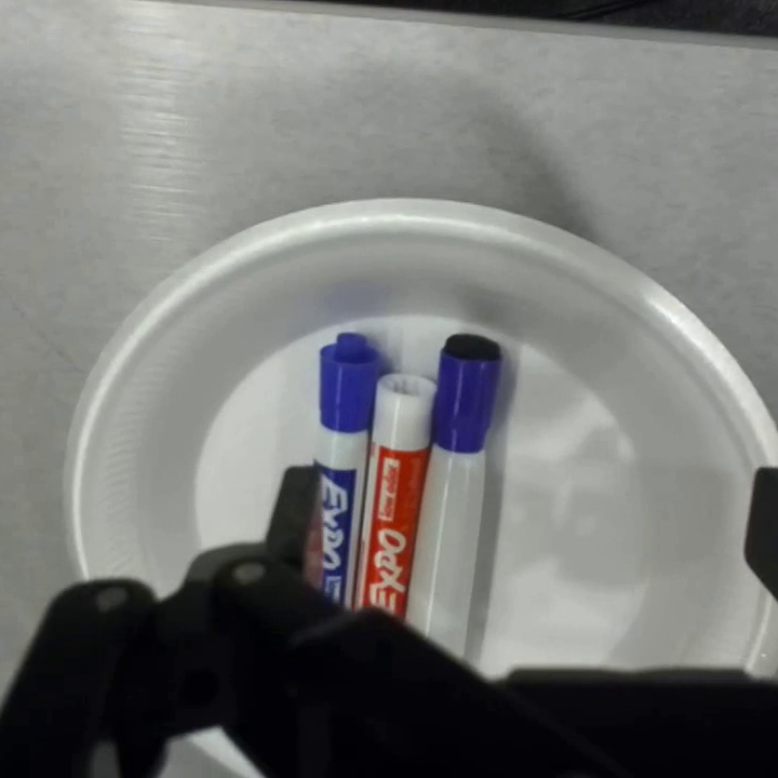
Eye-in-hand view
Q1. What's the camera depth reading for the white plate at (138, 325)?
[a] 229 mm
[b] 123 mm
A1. [a] 229 mm

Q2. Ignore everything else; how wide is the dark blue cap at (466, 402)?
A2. 16 mm

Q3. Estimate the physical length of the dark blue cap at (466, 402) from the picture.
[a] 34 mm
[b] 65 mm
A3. [a] 34 mm

